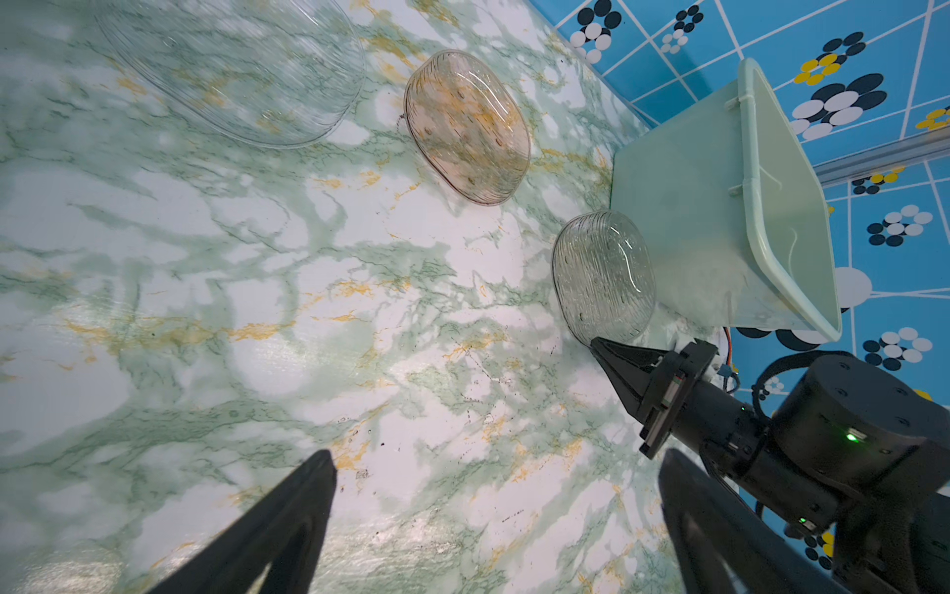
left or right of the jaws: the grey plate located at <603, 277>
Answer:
right
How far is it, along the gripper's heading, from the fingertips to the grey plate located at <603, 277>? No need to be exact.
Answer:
369 millimetres
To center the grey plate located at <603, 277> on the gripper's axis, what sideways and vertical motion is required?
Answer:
165 millimetres right; 127 millimetres down
